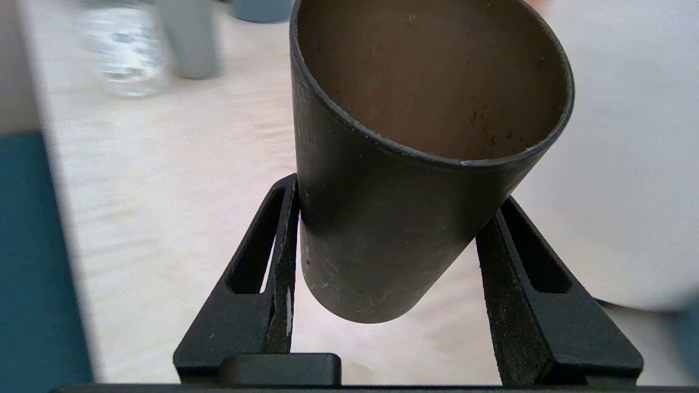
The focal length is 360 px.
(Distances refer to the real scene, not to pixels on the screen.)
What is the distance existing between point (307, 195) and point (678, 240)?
249 millimetres

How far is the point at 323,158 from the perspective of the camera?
0.320 ft

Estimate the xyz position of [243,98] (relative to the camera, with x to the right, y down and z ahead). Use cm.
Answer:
(-14.3, -13.7, 47.0)

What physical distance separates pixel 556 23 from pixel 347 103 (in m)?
0.16

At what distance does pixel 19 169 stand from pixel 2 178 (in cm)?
3.3

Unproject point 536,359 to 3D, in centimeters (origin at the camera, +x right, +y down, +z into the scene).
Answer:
(4.6, 3.9, 8.8)

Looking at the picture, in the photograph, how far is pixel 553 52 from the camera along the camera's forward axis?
106 millimetres

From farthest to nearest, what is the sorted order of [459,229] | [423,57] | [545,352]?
[423,57]
[459,229]
[545,352]

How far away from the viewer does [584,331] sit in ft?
0.28

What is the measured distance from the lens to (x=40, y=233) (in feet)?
2.14

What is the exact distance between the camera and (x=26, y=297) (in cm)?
56.6

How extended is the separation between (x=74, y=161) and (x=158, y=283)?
195 millimetres

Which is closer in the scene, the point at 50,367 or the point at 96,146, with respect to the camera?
the point at 96,146

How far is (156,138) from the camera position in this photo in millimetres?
398

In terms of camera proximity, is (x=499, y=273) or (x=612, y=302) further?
(x=612, y=302)

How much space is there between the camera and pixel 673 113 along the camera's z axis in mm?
185

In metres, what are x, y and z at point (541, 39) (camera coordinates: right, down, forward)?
(0.060, -0.051, 0.110)

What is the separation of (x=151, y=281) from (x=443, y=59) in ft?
0.86

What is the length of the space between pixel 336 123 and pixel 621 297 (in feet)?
0.99

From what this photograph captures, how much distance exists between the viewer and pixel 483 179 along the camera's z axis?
3.32 inches

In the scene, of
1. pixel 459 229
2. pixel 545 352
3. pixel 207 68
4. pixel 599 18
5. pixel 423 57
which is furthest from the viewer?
pixel 207 68

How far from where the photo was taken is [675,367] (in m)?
0.25

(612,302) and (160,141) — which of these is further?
(160,141)
